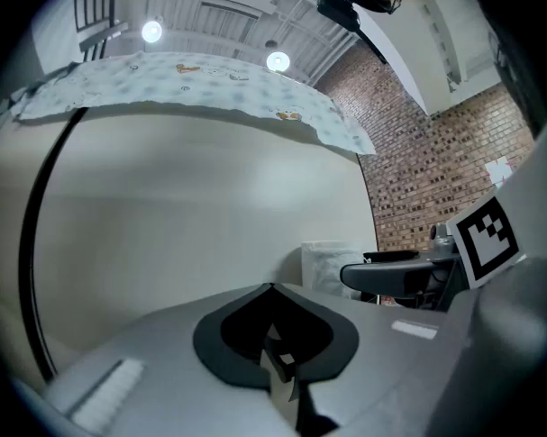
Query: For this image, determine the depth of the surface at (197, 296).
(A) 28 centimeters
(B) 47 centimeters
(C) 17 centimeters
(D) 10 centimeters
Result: C
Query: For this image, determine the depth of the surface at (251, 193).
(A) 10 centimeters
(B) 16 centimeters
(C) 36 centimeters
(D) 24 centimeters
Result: D
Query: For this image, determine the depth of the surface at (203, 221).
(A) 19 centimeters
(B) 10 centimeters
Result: A
